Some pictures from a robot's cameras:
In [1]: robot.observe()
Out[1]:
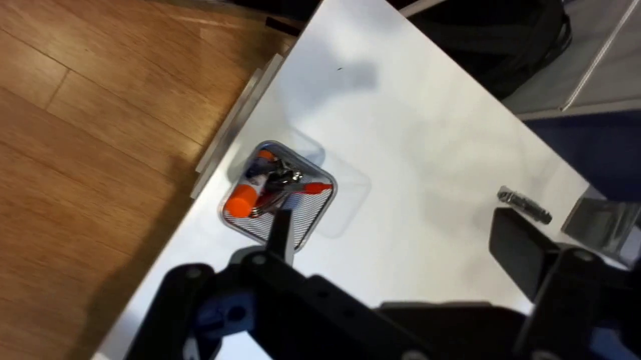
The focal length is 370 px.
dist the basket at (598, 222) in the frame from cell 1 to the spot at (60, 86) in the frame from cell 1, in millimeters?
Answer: ~1292 mm
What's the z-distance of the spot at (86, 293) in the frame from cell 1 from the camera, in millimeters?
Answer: ~1147 mm
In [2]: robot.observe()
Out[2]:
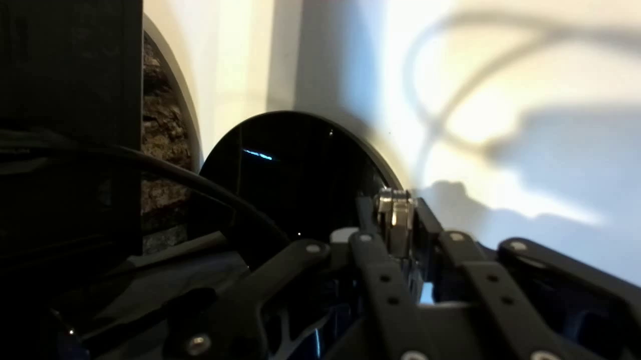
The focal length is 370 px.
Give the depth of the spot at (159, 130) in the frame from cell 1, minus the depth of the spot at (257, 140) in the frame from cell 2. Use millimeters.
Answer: 854 mm
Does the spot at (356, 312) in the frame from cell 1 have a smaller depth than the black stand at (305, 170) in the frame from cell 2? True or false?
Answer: True
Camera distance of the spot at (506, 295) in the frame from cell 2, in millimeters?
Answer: ~90 mm
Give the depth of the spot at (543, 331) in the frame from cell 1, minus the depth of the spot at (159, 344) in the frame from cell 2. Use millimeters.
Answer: -71 mm
